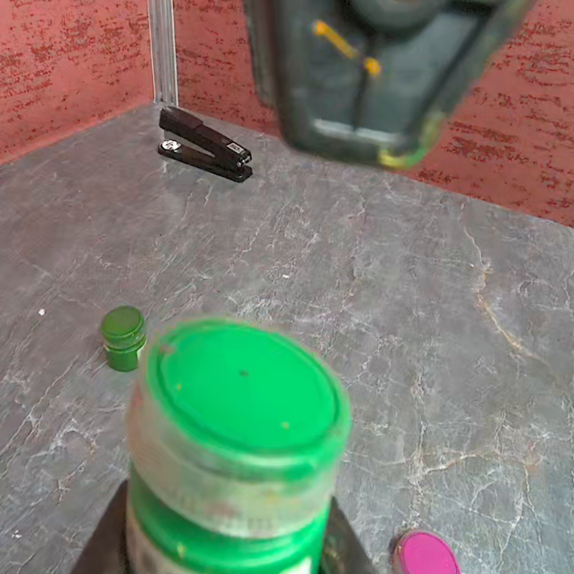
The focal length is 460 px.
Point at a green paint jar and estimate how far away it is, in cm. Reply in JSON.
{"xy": [240, 407], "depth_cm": 6.3}
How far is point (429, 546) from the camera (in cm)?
25.8
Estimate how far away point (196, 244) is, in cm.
49.8
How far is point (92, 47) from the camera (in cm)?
73.2
